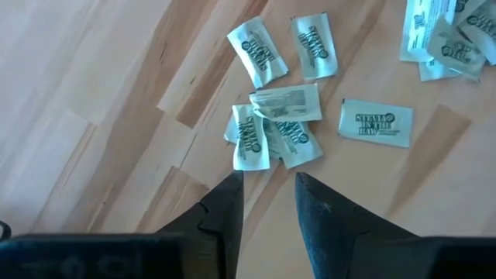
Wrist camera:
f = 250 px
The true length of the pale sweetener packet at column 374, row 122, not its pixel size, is 63 mm.
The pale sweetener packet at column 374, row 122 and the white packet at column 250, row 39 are 138 mm apart.
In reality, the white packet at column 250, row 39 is 35 mm wide.
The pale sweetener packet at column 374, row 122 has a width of 36 mm.
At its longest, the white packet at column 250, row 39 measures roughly 63 mm.
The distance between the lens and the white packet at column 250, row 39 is 240 mm.
